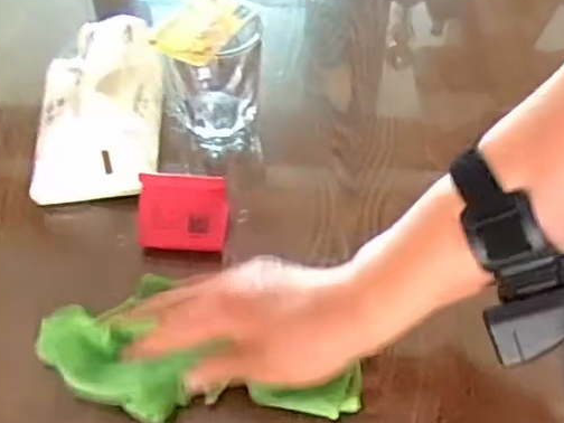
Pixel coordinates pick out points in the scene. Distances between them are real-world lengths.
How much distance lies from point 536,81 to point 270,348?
2.279m

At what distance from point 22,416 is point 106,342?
0.080 m

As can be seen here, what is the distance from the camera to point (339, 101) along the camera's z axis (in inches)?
24.15

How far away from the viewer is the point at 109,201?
526mm

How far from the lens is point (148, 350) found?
41.0cm

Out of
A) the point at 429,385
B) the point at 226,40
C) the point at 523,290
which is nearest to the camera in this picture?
the point at 523,290

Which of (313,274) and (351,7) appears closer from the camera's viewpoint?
(313,274)

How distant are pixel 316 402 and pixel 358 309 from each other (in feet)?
0.229

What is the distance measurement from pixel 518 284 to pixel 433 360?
11.1 cm

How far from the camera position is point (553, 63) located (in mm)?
2485

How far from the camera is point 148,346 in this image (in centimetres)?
41.0

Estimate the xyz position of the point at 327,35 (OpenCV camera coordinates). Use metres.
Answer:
(0.044, -0.171, 0.670)

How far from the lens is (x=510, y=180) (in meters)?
0.336

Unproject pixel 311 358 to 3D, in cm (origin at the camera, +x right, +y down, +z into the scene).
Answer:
(1.7, 8.2, 38.8)

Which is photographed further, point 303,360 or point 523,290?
point 303,360

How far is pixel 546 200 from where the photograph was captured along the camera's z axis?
1.076 ft

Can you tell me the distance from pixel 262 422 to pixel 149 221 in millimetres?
157

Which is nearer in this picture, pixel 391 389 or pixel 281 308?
pixel 281 308

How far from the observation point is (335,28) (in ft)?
2.242

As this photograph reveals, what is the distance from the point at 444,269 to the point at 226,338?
0.421 ft

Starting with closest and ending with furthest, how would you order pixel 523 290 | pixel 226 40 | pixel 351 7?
1. pixel 523 290
2. pixel 226 40
3. pixel 351 7

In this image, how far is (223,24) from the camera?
1.684ft

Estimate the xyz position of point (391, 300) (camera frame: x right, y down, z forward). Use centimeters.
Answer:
(5.9, 4.8, 37.2)
